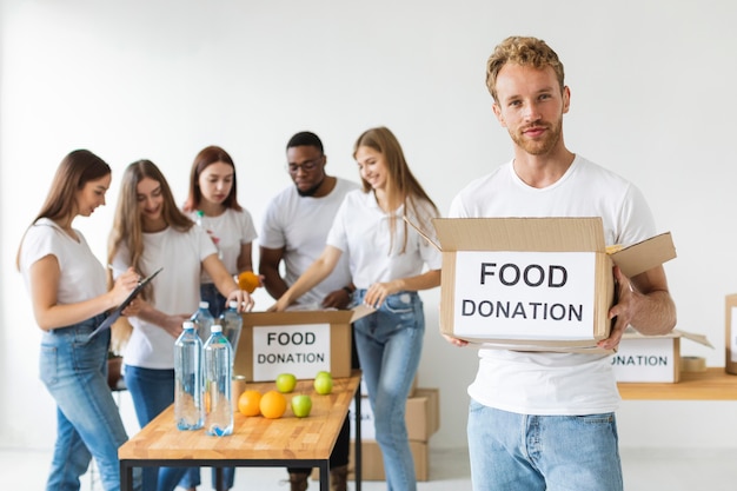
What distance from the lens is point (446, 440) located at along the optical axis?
4891mm

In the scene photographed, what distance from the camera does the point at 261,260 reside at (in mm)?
4055

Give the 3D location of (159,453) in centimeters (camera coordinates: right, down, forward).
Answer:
(-51, 51, 216)

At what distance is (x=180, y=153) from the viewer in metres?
4.93

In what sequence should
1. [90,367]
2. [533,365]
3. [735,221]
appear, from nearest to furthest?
[533,365]
[90,367]
[735,221]

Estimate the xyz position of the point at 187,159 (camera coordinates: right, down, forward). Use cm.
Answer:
(-100, -47, 492)

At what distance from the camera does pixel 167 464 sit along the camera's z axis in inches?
85.2

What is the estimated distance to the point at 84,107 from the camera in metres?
4.96

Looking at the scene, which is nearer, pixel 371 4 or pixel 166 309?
pixel 166 309

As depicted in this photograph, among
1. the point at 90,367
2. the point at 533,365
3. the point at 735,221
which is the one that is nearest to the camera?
the point at 533,365

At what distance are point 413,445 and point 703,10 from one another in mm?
2709

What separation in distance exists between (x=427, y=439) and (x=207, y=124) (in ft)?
6.83

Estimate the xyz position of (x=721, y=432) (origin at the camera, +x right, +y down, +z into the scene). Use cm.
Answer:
(188, 100, 474)

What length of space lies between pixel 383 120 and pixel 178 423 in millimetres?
2808

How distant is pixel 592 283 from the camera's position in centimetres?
152

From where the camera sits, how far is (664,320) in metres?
1.64

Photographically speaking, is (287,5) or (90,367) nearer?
(90,367)

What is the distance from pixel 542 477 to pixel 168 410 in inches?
48.8

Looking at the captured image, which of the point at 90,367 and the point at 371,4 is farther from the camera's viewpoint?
the point at 371,4

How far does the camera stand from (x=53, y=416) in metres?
5.00

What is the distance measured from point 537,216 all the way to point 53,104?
13.0ft

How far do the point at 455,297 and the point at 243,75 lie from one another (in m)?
3.56

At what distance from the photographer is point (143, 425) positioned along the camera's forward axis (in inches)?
129
